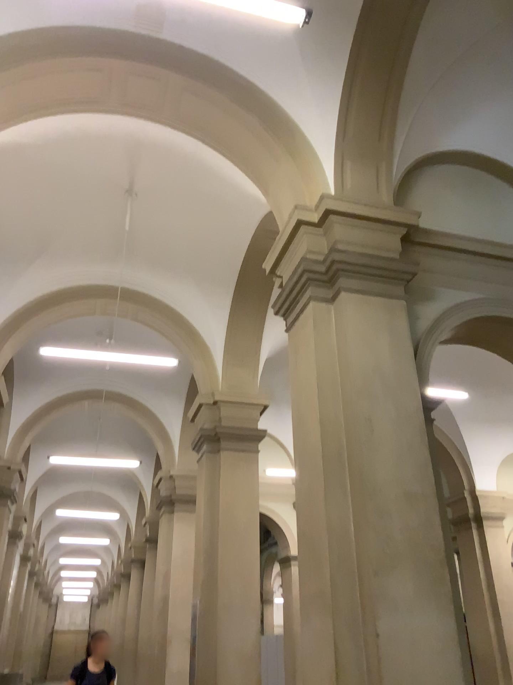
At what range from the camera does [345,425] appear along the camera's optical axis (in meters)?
3.89

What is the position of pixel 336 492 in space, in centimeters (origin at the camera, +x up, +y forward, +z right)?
(-100, 376, 52)

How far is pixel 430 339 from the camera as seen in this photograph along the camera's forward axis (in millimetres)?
4590

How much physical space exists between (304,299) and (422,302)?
1.00 meters

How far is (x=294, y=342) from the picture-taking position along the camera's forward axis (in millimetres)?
4562

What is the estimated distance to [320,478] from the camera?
152 inches

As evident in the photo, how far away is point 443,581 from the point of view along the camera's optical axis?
349 centimetres

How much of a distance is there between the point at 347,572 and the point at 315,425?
985mm

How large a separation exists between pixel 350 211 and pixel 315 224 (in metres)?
0.31

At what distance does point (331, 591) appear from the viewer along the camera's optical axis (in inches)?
140

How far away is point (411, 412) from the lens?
4.02 meters

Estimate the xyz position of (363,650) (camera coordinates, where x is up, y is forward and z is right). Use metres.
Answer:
(-1.80, 3.33, 0.62)

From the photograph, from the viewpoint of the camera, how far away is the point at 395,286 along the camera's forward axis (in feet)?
14.7

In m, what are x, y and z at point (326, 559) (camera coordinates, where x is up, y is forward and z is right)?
(-1.39, 3.63, 0.43)

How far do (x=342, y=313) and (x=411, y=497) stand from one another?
4.52 feet

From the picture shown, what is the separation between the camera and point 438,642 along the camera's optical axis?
10.7 ft
